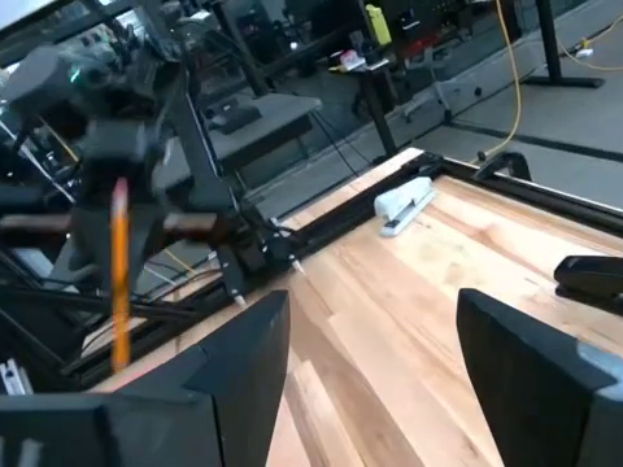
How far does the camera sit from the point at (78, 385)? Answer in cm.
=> approximately 67.1 cm
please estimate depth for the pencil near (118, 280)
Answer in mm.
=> approximately 317 mm
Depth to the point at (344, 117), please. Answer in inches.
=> approximately 150.2 in
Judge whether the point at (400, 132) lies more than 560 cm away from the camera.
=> no
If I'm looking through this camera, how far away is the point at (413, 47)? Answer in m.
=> approximately 2.334 m
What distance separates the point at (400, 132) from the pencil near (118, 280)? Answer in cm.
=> approximately 348.0 cm
